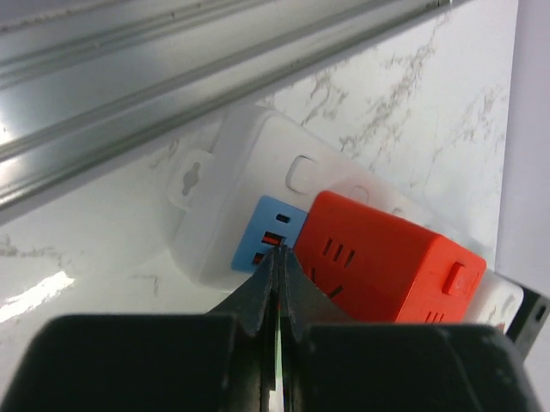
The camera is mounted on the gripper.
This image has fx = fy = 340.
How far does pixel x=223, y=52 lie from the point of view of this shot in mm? About 163 mm
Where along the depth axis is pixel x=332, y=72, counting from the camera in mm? About 174 mm
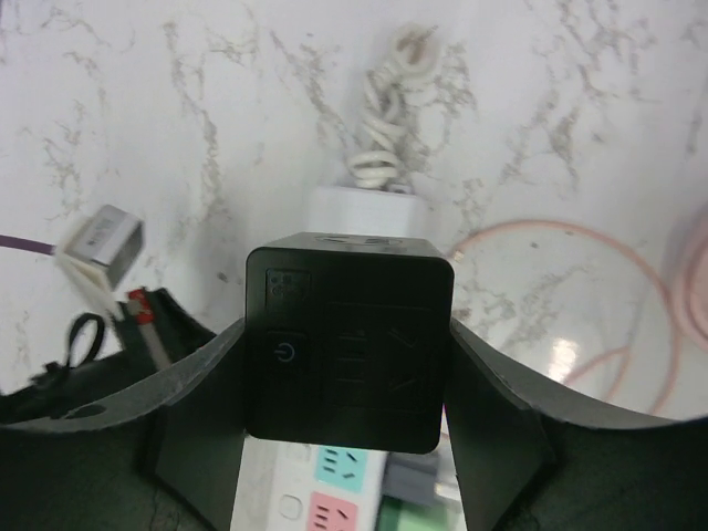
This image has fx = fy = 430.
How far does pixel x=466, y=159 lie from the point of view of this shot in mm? About 296 mm
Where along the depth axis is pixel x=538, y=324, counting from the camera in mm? About 286 mm
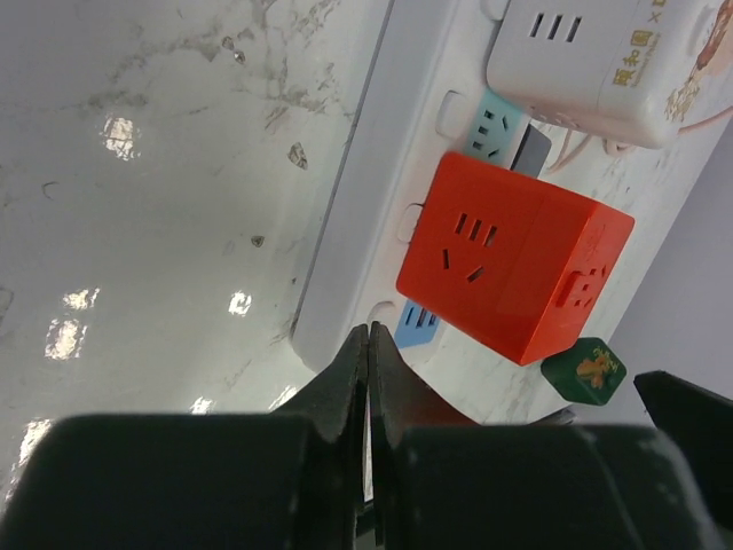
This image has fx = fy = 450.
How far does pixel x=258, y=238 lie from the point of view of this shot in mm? About 163 mm
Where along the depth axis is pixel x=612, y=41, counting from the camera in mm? About 131 mm
